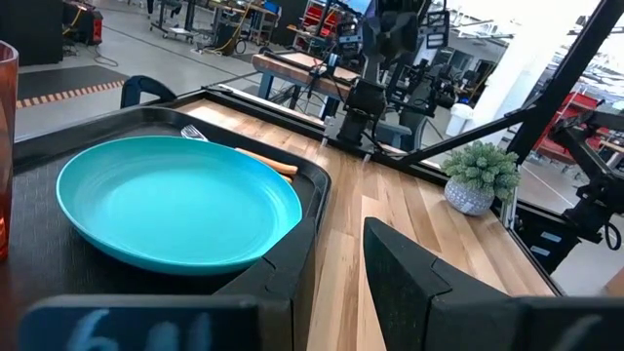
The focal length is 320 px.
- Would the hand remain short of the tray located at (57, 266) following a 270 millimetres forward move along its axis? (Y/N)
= N
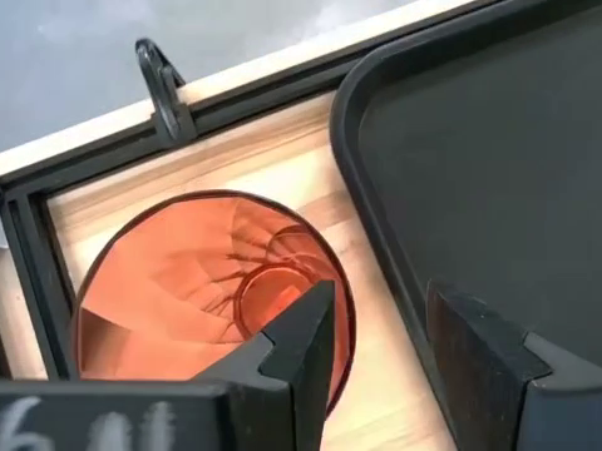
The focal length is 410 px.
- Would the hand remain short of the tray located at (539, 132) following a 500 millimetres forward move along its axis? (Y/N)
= N
